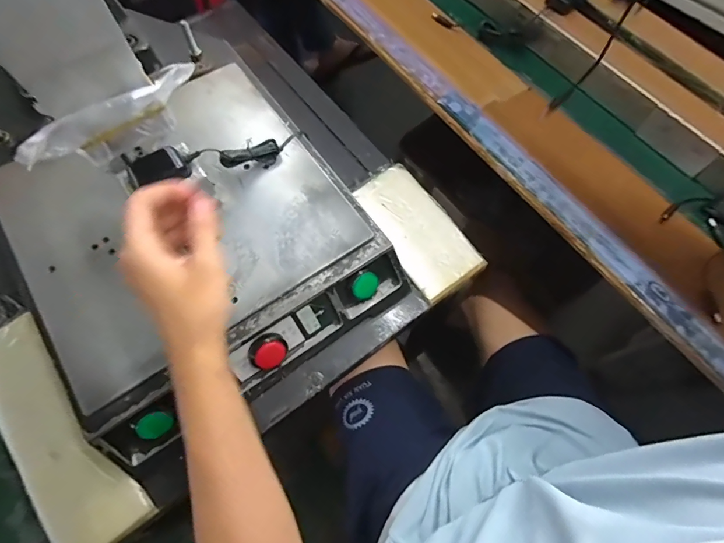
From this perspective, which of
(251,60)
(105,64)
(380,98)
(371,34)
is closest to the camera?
(105,64)

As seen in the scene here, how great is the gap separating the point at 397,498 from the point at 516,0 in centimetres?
72.9

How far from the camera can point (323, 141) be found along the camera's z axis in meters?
0.643

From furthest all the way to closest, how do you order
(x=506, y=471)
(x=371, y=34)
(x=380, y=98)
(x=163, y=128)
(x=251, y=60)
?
(x=380, y=98) → (x=251, y=60) → (x=371, y=34) → (x=506, y=471) → (x=163, y=128)

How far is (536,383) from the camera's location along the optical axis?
2.085 feet

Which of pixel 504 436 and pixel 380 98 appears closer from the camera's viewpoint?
pixel 504 436

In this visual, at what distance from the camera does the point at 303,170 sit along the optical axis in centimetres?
51.6

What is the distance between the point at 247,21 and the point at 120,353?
0.627m

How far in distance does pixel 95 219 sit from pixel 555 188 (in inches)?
22.30

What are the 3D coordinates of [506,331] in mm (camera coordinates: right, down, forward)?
(245, 102, 678)

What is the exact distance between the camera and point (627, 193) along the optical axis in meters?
0.506

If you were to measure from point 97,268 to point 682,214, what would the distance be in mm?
704

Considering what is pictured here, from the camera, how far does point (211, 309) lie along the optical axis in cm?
30.3

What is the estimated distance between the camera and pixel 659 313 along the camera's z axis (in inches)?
17.50

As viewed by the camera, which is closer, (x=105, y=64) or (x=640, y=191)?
(x=105, y=64)

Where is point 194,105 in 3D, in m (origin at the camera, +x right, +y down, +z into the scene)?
(-0.231, -0.229, 0.559)

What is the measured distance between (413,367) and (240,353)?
2.443 ft

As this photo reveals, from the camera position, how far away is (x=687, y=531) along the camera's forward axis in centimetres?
19.8

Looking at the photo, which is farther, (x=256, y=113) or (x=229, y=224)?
(x=256, y=113)

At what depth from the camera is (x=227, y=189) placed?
0.502 meters

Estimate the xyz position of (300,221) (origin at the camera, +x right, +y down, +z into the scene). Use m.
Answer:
(-0.075, -0.060, 0.489)

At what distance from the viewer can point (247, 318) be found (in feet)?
1.456

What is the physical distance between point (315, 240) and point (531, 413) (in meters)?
0.366
